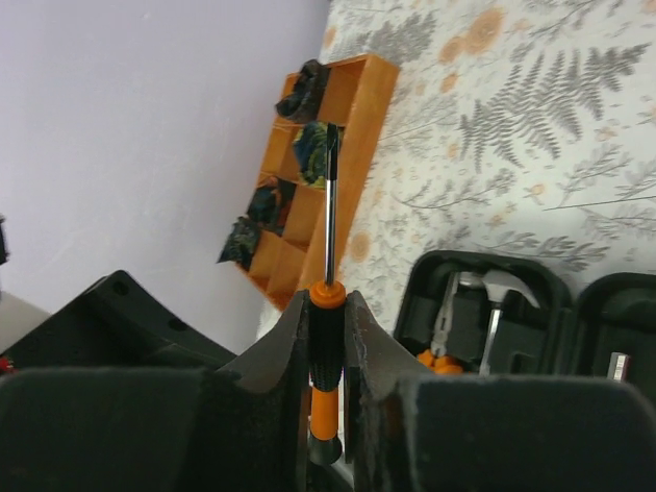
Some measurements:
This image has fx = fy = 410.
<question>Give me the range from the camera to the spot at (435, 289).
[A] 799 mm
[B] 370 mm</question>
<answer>B</answer>
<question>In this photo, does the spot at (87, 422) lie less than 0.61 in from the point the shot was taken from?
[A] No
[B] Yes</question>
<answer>A</answer>
